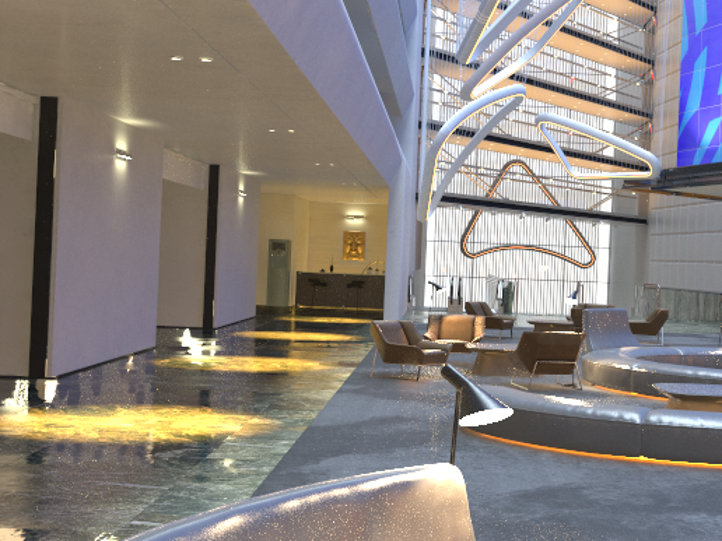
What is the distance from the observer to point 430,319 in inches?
778

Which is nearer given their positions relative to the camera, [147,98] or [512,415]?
[512,415]

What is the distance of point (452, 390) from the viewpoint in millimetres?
15479

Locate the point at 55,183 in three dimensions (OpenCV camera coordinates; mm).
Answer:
(-3702, -1060, 15481)

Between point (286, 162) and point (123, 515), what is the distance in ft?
58.0

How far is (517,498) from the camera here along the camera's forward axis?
8569 mm

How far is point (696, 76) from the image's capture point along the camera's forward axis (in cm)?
3930

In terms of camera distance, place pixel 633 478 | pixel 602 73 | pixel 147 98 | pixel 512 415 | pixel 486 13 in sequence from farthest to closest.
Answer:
pixel 602 73, pixel 486 13, pixel 147 98, pixel 512 415, pixel 633 478

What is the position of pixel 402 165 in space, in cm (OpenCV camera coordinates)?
(105, -266, 3140)

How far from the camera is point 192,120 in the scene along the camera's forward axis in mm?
17719

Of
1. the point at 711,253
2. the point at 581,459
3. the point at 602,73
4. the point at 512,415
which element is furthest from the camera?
the point at 602,73

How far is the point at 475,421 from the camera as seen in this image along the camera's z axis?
4.01 m

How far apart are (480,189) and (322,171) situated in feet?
67.8

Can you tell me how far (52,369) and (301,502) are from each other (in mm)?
12623

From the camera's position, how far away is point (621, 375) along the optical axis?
51.4 ft

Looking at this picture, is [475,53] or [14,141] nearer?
[14,141]

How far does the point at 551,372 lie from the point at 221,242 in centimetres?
1197

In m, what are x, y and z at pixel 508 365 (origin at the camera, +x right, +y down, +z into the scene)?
(2.12, 1.37, 17.70)

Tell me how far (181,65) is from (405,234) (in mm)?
22002

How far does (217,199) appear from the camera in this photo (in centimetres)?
2623

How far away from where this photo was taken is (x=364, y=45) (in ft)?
98.4

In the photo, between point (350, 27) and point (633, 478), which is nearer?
point (633, 478)

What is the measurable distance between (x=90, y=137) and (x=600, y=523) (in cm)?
1073
